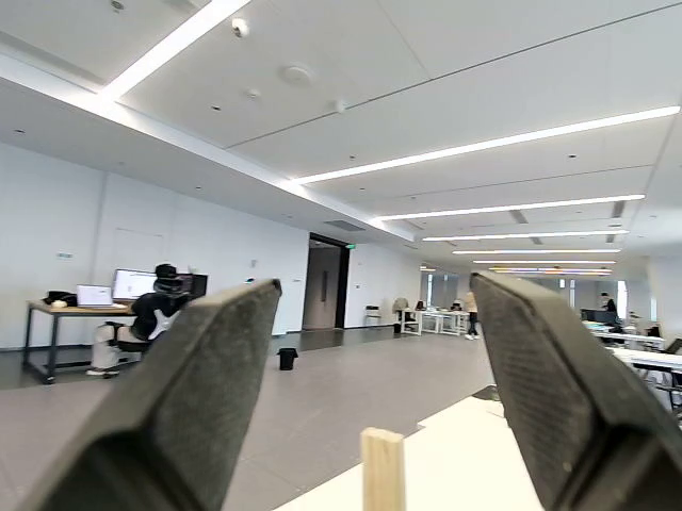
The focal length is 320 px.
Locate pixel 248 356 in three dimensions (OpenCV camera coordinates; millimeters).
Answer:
(-27, 20, 76)

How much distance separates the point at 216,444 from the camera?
6.3cm

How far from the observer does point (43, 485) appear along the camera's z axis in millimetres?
41

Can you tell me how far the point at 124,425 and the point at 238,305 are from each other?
3.0cm

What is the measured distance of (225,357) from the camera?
0.07 m

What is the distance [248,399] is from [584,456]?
67 millimetres

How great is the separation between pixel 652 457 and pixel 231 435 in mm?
74

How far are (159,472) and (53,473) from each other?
14 millimetres

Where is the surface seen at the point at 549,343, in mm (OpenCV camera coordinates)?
(35, 13, 61)

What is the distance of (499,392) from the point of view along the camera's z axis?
84 mm

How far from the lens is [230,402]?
0.07 m

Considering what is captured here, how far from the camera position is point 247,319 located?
7.6 cm

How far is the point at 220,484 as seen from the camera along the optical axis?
6.2cm

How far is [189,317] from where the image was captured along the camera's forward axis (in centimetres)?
6.5

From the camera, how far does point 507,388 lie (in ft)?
0.26

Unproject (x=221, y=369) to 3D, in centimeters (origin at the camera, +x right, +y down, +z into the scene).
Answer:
(-2.8, 2.0, 6.5)

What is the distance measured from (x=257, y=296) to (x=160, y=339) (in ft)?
0.08

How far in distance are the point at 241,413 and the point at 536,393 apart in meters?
0.06
